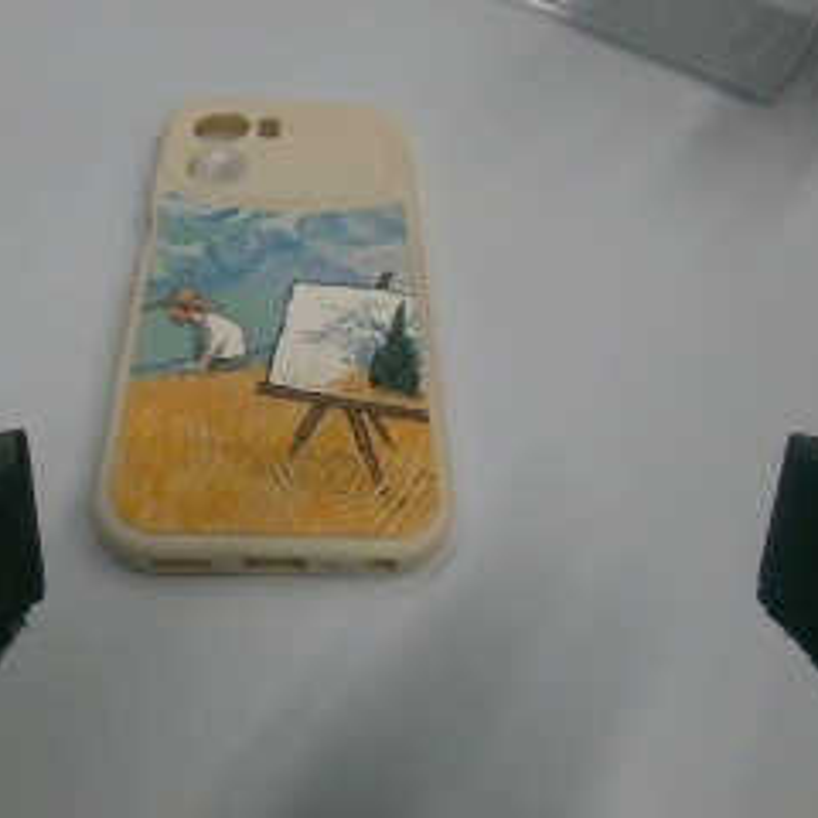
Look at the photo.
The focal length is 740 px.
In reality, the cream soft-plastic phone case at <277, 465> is 79 millimeters wide.
